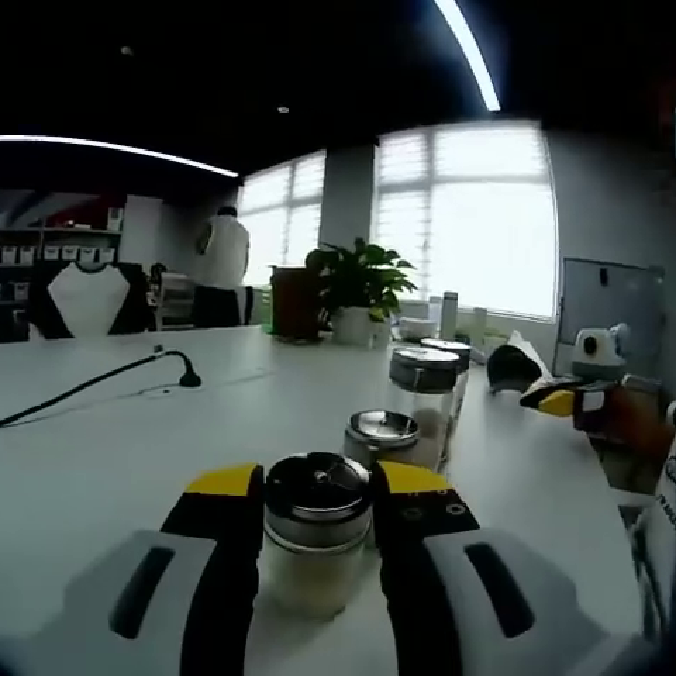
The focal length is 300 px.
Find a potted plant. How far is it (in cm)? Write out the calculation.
Location: (362, 278)
Opposite edges: (322, 301), (406, 275)
Apparent size = sqrt((406 - 322)^2 + (301 - 275)^2) = 88 px
True size: about 30.4 cm
Depth = focal length * true size / apparent size = 300 * 30.4 / 88 = 103.6 cm
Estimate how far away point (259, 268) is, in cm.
390.7
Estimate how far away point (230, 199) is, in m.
4.223
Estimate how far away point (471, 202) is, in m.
2.145
